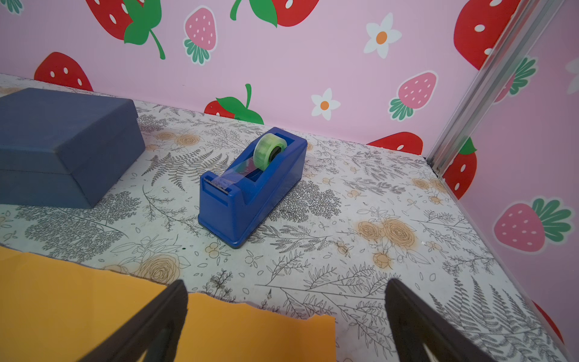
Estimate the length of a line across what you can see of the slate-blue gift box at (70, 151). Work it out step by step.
Real size: about 14.8 cm
Opposite edges: (67, 207), (74, 92)
Size in the image = sqrt((74 - 67)^2 + (207 - 92)^2) = 115 px
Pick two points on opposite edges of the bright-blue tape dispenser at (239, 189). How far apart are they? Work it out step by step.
Real size: about 15.6 cm
Opposite edges: (206, 227), (290, 133)
Size in the image = sqrt((290 - 206)^2 + (227 - 133)^2) = 126 px
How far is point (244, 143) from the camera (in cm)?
38.5
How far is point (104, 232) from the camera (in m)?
0.215
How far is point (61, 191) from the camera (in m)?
0.215
